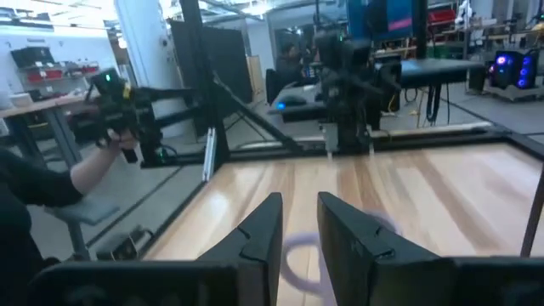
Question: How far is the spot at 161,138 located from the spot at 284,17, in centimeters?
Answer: Just about 435.3 centimeters.

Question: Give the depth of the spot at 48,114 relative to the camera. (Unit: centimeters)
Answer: Approximately 310.1 centimeters.

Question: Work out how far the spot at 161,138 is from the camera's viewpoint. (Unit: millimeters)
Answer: 879 millimeters.

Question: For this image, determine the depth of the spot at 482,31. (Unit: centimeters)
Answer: Roughly 463.9 centimeters.

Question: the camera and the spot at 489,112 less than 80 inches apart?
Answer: No.

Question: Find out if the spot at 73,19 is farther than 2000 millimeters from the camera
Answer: Yes.

